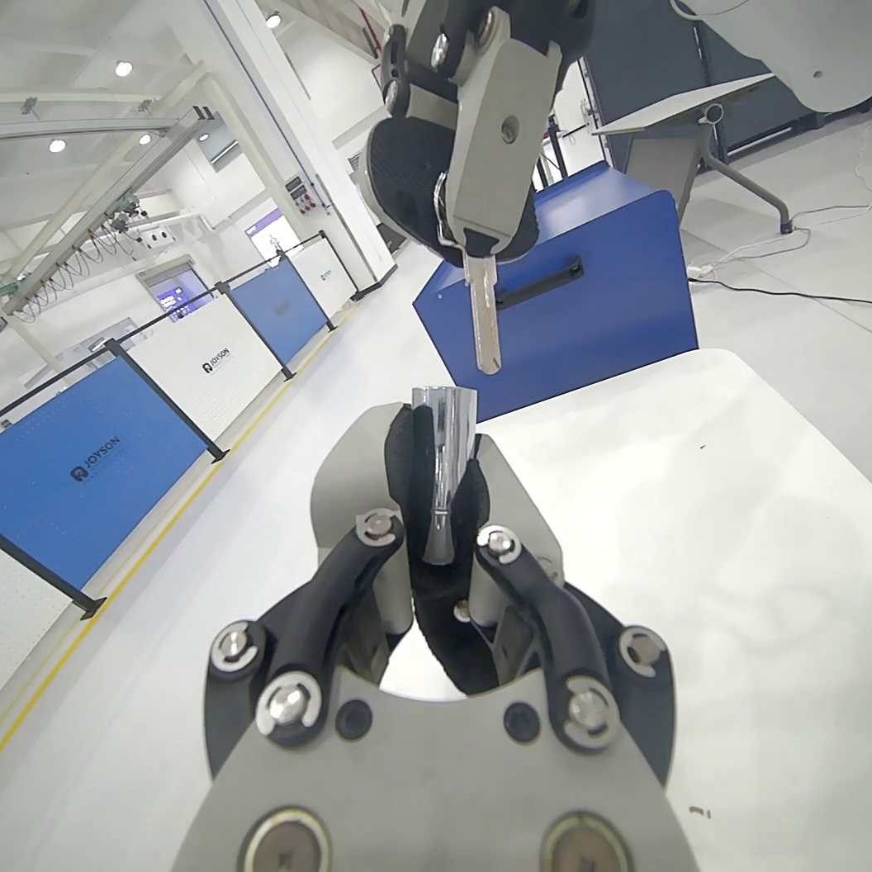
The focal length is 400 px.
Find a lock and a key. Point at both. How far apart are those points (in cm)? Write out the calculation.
Lock: at (448, 417), depth ≈ 11.0 cm
Key: at (484, 319), depth ≈ 12.6 cm
Offset across the image ≈ 3.4 cm
Depth offset = 12.6 - 11.0 = 1.6 cm
Straight-line distance = √(offset across the image² + depth offset²) = √(3.4² + 1.6²) = 3.8 cm
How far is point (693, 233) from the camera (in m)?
2.410
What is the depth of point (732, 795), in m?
0.214
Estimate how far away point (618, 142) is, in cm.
311.5
